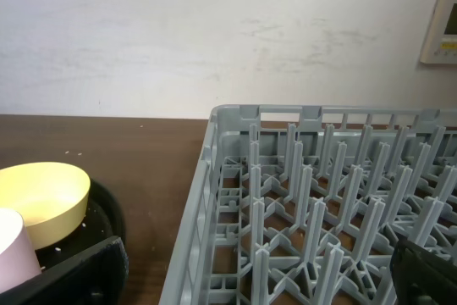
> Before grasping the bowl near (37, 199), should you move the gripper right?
No
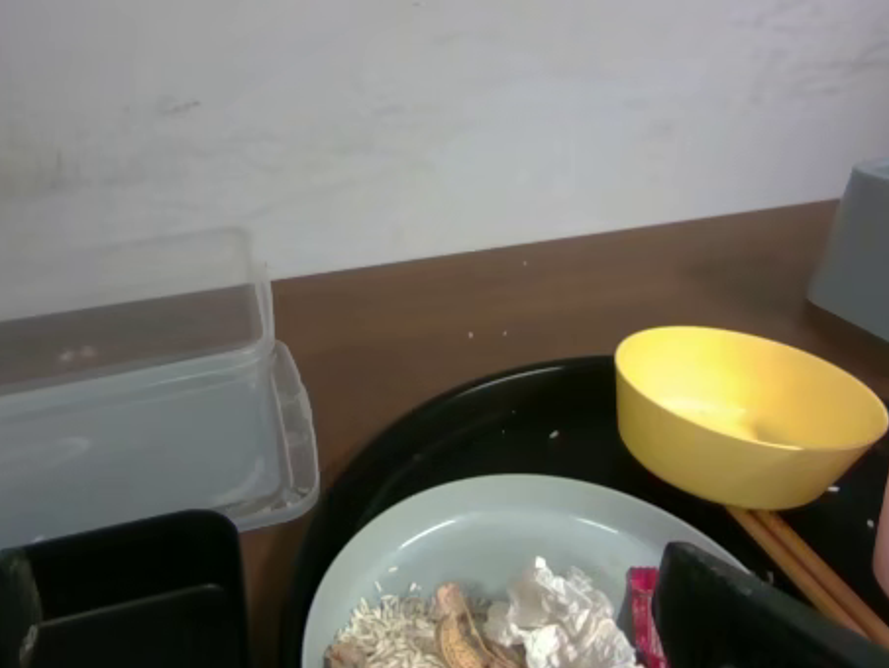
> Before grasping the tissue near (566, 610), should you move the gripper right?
Yes
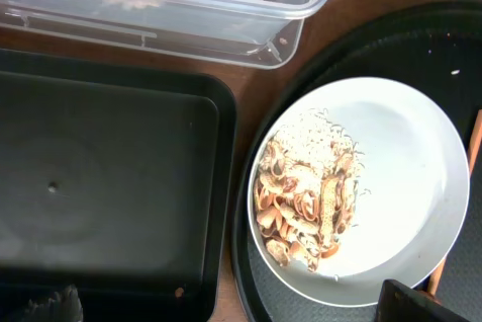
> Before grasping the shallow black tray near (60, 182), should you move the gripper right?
No
